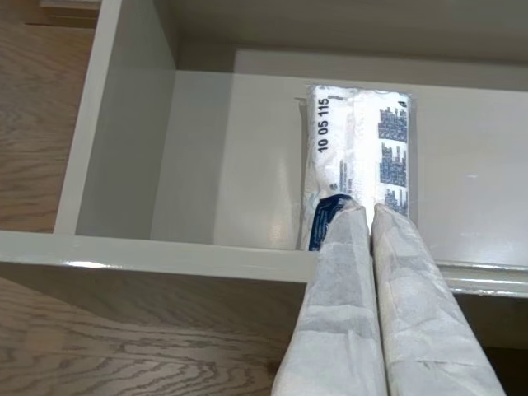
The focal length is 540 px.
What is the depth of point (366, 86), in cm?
58.0
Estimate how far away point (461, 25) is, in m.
0.532
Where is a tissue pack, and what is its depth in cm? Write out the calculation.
Position in the image: (357, 153)
Edge pixels: (307, 166), (408, 172)
Span in pixels = sqrt((408 - 307)**2 + (172 - 166)**2) = 101 px
Actual span ~ 9.7 cm
Distance = focal length * actual span / span in pixels = 540 * 9.7 / 101 = 51.9 cm
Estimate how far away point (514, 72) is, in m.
0.586
